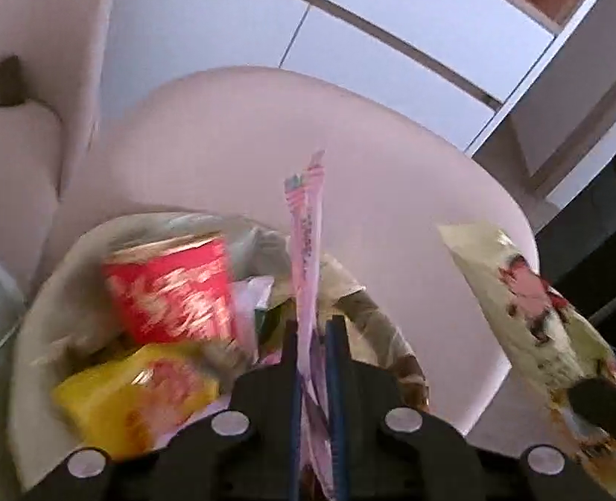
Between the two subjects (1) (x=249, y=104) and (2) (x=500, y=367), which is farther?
(2) (x=500, y=367)

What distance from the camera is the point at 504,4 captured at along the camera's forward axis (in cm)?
66.9

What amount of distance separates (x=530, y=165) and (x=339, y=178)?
8.938 feet

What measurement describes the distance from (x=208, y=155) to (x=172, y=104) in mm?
38

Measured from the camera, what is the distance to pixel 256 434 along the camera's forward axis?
0.243ft

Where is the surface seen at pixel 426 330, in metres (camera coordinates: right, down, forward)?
(0.093, 0.063, 0.348)

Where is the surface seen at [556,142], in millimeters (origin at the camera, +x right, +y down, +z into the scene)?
(1489, -630, 2398)

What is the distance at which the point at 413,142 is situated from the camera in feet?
1.001

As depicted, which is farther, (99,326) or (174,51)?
(174,51)

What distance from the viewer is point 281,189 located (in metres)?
0.296

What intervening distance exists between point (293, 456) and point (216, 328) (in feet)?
0.489

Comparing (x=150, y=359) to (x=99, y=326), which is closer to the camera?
(x=150, y=359)

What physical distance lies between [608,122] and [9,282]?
8.756 ft

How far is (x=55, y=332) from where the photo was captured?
0.186 m

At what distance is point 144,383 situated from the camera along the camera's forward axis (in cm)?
18.3

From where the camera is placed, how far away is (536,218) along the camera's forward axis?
227.6 centimetres

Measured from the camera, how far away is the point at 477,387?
1.214 ft
